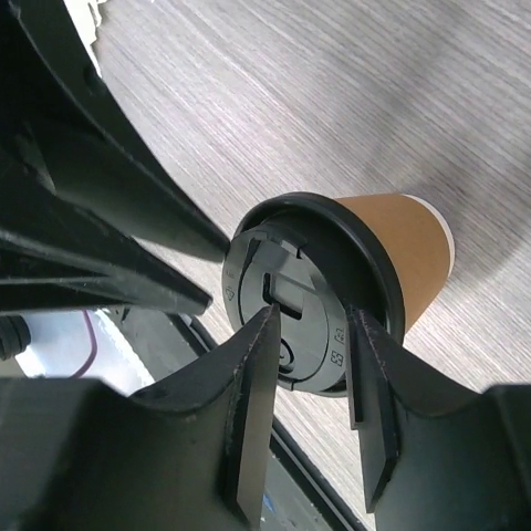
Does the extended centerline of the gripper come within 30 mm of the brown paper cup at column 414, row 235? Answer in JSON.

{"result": false}

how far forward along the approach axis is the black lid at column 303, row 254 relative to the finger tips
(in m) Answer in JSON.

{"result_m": 0.019}

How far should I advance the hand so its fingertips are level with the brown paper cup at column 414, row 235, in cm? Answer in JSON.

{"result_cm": 5.0}

